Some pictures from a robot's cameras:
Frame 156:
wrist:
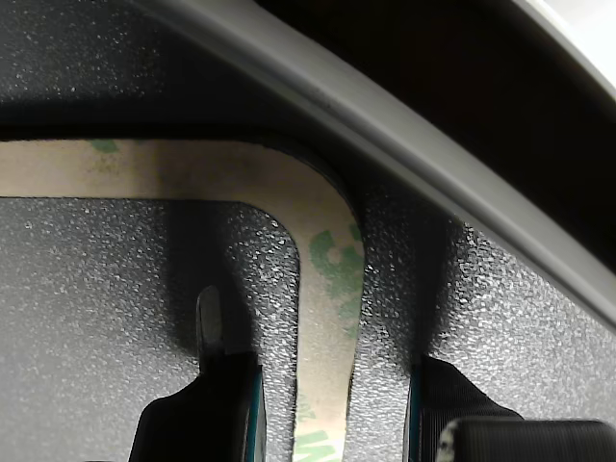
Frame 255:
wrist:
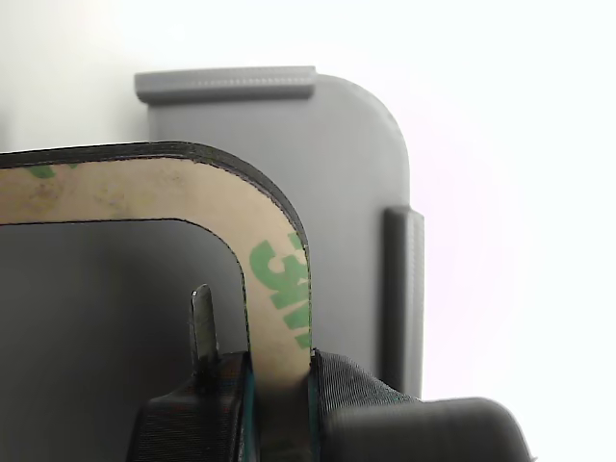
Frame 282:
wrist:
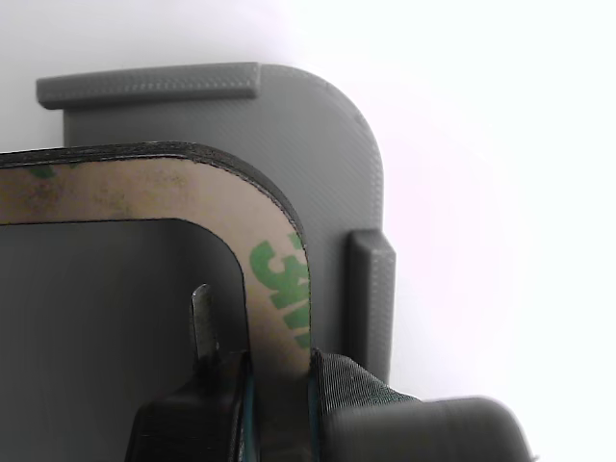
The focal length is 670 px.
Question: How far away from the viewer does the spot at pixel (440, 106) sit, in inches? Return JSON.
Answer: {"result_in": 8.6}

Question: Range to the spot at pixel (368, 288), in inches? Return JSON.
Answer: {"result_in": 6.2}

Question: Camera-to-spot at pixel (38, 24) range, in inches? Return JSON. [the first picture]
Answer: {"result_in": 3.5}

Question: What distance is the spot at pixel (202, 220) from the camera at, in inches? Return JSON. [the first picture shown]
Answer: {"result_in": 4.3}

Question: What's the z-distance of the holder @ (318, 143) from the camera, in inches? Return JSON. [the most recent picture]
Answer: {"result_in": 6.5}

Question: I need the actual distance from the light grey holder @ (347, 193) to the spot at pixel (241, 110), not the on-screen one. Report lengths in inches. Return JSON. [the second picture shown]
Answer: {"result_in": 1.7}

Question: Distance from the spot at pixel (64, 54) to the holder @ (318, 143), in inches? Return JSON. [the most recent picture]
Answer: {"result_in": 4.0}

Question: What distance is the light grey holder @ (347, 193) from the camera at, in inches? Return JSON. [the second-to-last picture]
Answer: {"result_in": 8.4}

